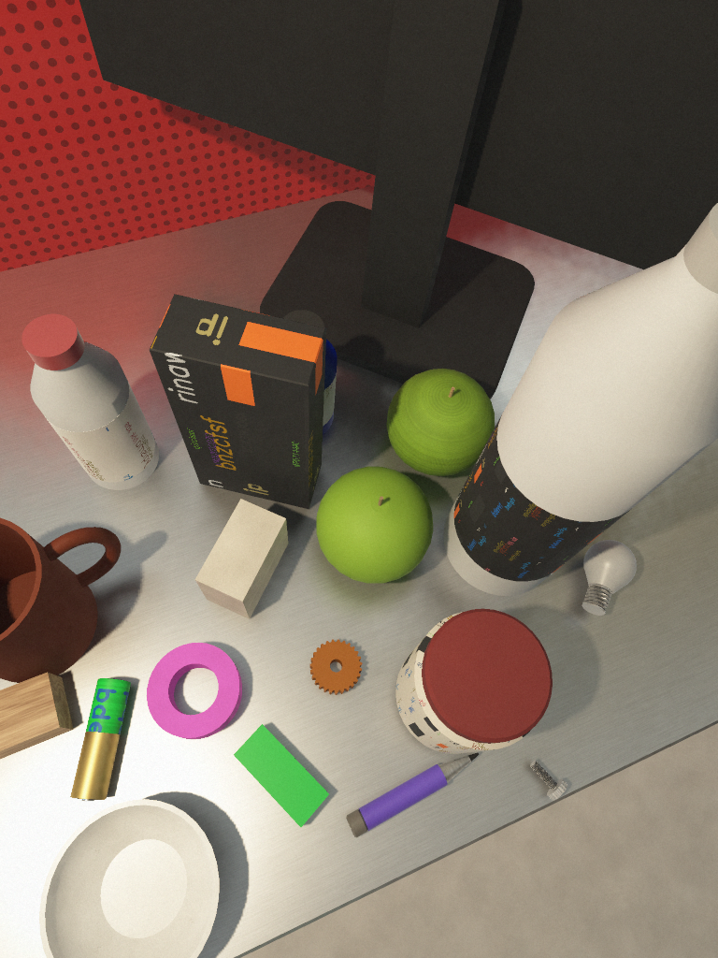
1. Depth to the marker seen at (405, 795), please. Roughly is fine.
40 centimetres
2. Depth estimate for the mug seen at (52, 602), please. Roughly is fine.
37 centimetres
3. From the camera's point of view, which is nearer: the spot at pixel (319, 222) or the bolt seen at (549, 780)?
the bolt seen at (549, 780)
